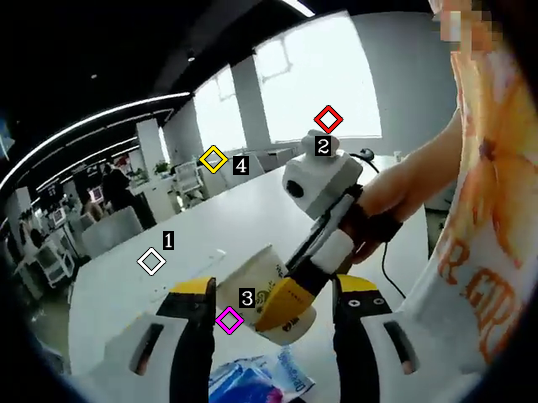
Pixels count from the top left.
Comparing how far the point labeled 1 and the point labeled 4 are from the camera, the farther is the point labeled 4.
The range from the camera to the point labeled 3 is thirty-one centimetres.
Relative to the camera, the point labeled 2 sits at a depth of two hundred seventeen centimetres.
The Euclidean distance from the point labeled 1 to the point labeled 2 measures two hundred forty-two centimetres.
